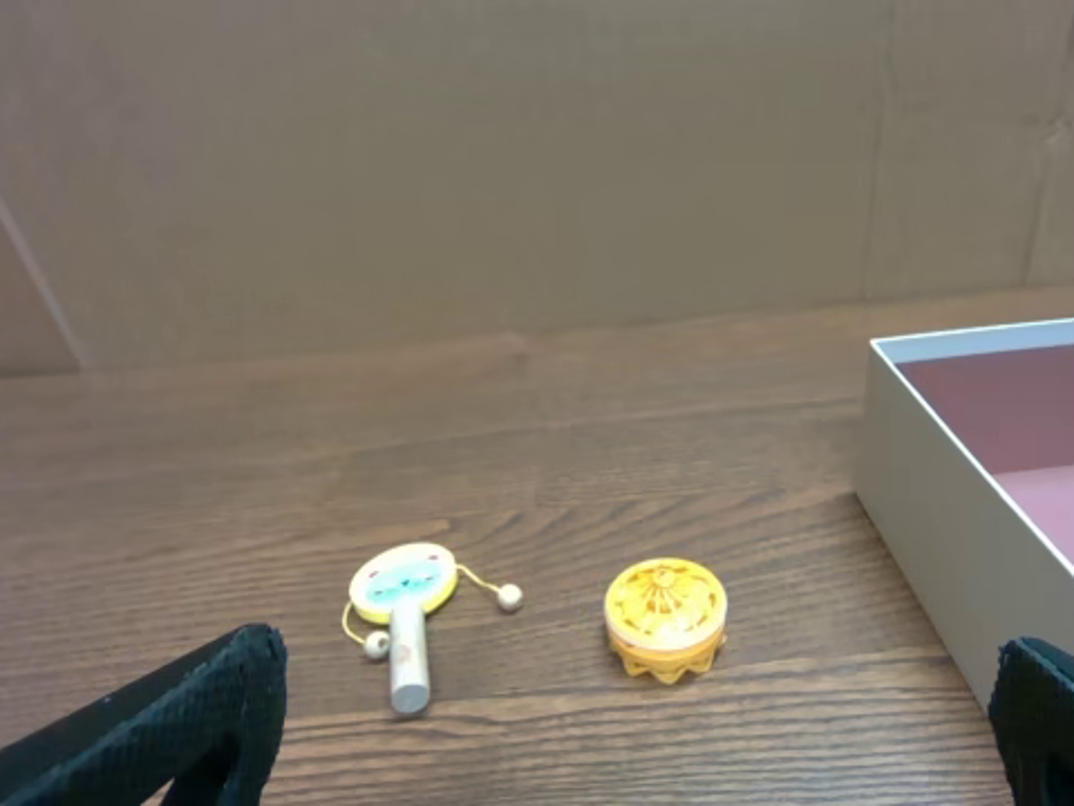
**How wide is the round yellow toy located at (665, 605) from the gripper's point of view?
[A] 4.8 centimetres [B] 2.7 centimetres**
A

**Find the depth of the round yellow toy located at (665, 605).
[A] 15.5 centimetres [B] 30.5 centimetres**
B

